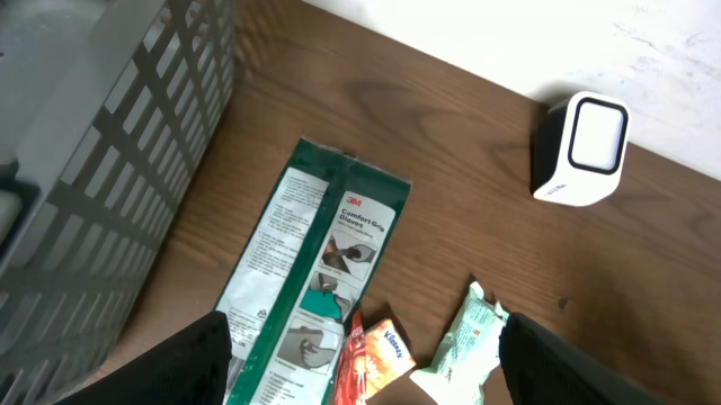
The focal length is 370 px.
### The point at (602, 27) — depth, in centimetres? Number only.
39.8

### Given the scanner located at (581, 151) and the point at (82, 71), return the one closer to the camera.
point at (82, 71)

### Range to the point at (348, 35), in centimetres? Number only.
48.5

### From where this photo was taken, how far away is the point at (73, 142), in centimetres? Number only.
12.8

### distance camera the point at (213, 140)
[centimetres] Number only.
40.8

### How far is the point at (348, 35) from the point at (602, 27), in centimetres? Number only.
29.7

